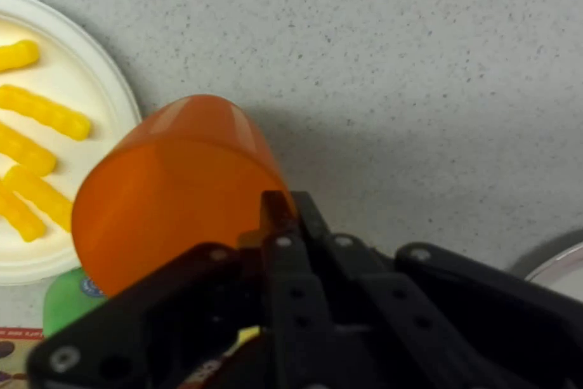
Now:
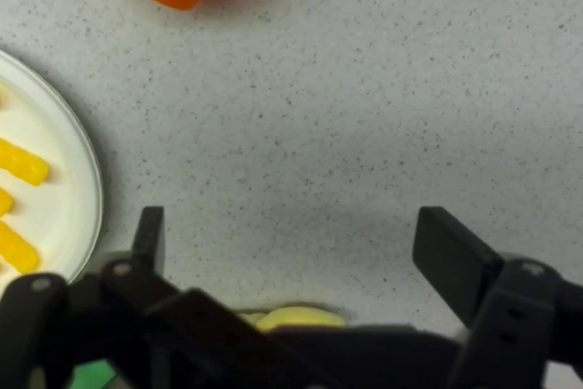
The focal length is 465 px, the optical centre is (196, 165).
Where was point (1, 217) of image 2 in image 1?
[45, 177]
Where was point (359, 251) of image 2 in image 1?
[404, 192]
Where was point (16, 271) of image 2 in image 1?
[63, 231]
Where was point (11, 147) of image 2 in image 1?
[53, 104]
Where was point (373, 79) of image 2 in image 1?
[413, 9]
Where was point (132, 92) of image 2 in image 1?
[170, 40]
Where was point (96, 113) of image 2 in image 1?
[135, 65]
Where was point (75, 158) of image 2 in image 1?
[119, 109]
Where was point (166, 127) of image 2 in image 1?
[205, 74]
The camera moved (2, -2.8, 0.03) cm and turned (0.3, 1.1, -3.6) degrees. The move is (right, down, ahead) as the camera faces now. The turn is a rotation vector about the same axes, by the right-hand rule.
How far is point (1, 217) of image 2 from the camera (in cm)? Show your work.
Same point in image 1: (45, 177)
Lens distortion: small
Corrected for the turn = (45, 177) rotated by (-0.3, -1.1, 3.6) degrees = (35, 170)
Shift in y = 170 - 217 = -47 px
Pixels from centre = 170 - 165 = 5 px
Depth = (focal length × move down - pixels from centre × move ahead) / shift = (465 × (-2.8) - 5 × 0.03) / (-47) = (-1302 - 0.15) / (-47) = -1302.15 / (-47) = 27.7 cm
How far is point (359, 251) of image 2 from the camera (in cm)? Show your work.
Same point in image 1: (404, 192)
Lens distortion: small
Corrected for the turn = (404, 192) rotated by (-0.3, -1.1, 3.6) degrees = (391, 207)
Shift in y = 207 - 251 = -44 px
Pixels from centre = 207 - 165 = 42 px
Depth = (focal length × move down - pixels from centre × move ahead) / shift = (465 × (-2.8) - 42 × 0.03) / (-44) = (-1302 - 1.26) / (-44) = -1303.26 / (-44) = 29.6 cm
